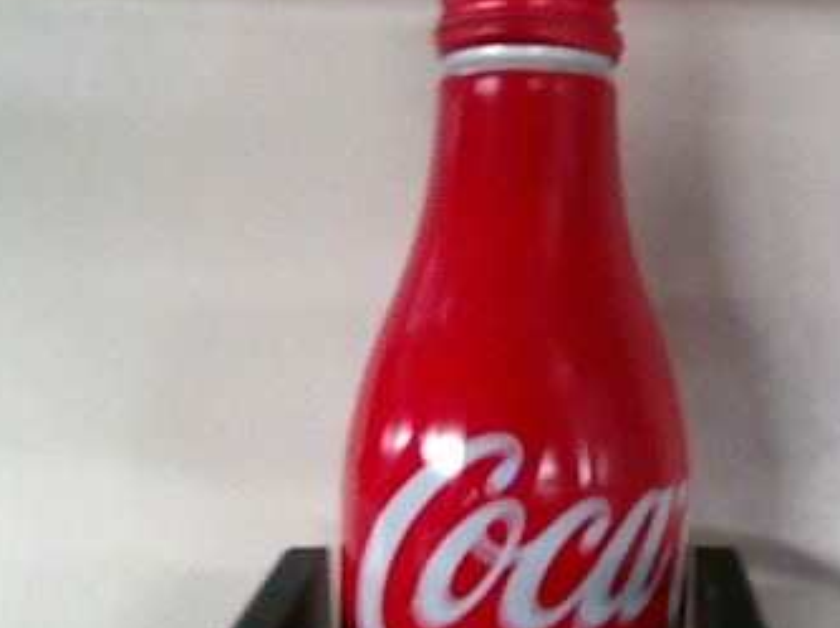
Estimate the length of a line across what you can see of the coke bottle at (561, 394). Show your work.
Physical span ≈ 4.4 cm
Edges: (359, 394), (677, 394)
Span in the image = 677 - 359 = 318 px
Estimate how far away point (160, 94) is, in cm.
20.2
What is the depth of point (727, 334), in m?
0.171
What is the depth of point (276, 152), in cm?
19.5
